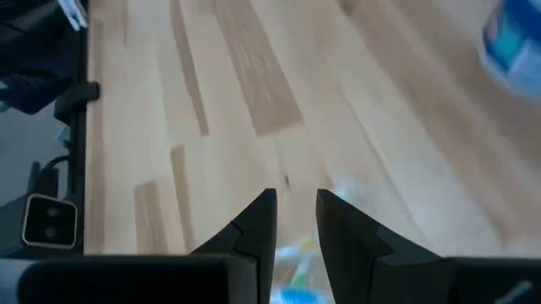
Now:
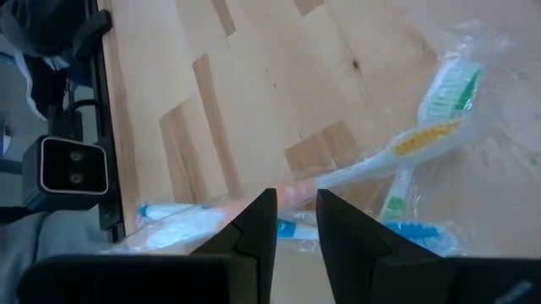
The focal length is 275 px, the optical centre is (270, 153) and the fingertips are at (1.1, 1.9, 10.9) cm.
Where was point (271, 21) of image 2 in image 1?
[236, 135]
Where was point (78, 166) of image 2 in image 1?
[52, 222]
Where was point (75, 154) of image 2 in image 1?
[52, 211]
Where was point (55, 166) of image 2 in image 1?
[34, 221]
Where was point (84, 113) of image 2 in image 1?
[61, 171]
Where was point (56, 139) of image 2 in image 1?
[39, 197]
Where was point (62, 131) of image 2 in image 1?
[42, 188]
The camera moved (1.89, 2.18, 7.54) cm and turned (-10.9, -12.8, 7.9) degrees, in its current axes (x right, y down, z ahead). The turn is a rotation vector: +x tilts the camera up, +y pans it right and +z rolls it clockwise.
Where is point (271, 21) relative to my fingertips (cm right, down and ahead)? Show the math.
Same point in image 1: (236, 135)
Lens distortion: small
Without the rotation = (236, 135) rotated by (10.9, 12.8, -7.9) degrees = (292, 82)
Parallax in y = 82 - 21 = 61 px
Pixels from centre = 82 - 153 = -71 px
Depth = (focal length * move down - pixels from centre * move ahead) / parallax = (275 * 2.18 - (-71) * 7.54) / 61 = (599.5 - (-535.34)) / 61 = 1134.84 / 61 = 18.6 cm
Right of the camera = (x - centre x) * depth / focal length = (271 - 270) * 18.6 / 275 = 0.1 cm
Down from the camera = (y - centre y) * depth / focal length = (21 - 153) * 18.6 / 275 = -8.9 cm
Offset = (right, down, depth) - fingertips = (0.1, -8.9, 18.6) - (1.1, 1.9, 10.9) = (-1.0, -10.8, 7.7) cm
Between the fingers? no
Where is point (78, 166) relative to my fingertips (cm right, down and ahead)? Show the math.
Same point in image 1: (52, 222)
Lens distortion: small
Without the rotation = (52, 222) rotated by (10.9, 12.8, -7.9) degrees = (149, 184)
Parallax in x = 149 - 78 = 71 px
Pixels from centre = 149 - 270 = -121 px
Depth = (focal length * move right - pixels from centre * move ahead) / parallax = (275 * 1.89 - (-121) * 7.54) / 71 = (519.75 - (-912.34)) / 71 = 1432.09 / 71 = 20.2 cm
Right of the camera: about -14.3 cm
Down from the camera: about 1.0 cm
Offset = (right, down, depth) - fingertips = (-14.3, 1.0, 20.2) - (1.1, 1.9, 10.9) = (-15.4, -0.9, 9.3) cm
Between the fingers? no
